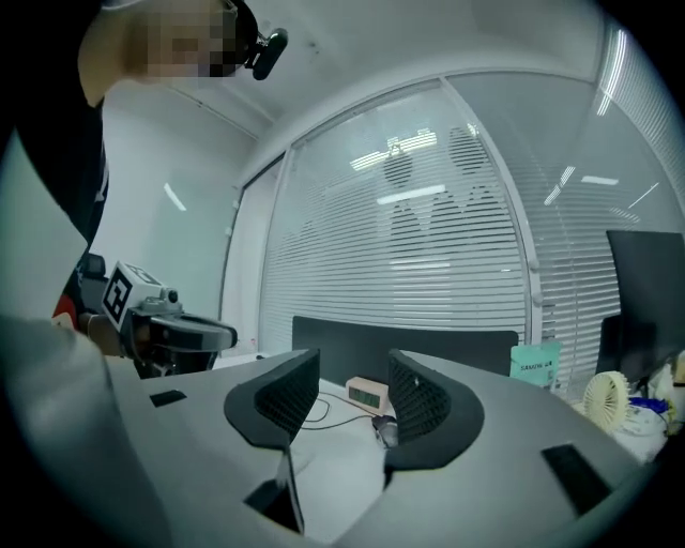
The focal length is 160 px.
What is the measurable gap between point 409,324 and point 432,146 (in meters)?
0.772

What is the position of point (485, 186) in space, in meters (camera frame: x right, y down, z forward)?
(0.497, -0.307, 0.434)

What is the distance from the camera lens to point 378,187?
0.683 metres

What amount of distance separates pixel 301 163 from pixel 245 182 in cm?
111.0

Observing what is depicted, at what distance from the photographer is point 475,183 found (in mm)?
455

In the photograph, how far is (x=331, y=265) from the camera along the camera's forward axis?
0.730 m

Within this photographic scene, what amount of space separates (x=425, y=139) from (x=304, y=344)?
3.581 feet

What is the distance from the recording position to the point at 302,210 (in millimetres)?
929

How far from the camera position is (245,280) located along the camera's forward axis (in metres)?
1.367

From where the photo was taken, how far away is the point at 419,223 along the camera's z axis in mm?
556

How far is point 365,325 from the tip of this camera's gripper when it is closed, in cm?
43.3

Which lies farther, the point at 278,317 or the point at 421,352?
the point at 278,317

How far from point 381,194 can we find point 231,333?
2.358ft

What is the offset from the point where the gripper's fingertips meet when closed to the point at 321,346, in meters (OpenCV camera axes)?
(-0.092, 0.238, 0.488)

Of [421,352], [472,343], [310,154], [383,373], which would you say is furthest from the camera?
[310,154]

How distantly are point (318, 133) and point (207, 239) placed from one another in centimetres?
154.7

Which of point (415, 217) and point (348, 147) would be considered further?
point (348, 147)

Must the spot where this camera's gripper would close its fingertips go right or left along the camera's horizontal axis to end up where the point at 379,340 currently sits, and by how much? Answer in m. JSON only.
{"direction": "right", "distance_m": 0.109}

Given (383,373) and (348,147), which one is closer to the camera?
(383,373)

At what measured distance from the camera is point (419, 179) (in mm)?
586

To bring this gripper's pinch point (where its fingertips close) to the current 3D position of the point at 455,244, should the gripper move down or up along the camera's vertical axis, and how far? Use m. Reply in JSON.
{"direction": "up", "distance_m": 0.144}

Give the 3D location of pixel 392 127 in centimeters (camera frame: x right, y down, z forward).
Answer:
(25.4, -81.1, 71.0)

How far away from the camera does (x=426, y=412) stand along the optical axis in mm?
61

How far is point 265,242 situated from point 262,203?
0.739 metres

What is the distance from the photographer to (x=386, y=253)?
60.2 centimetres

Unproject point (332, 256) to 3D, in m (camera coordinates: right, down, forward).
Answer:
(-0.068, -0.073, 0.737)

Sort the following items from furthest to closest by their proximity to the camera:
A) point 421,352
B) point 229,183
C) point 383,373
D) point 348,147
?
point 229,183 → point 348,147 → point 383,373 → point 421,352
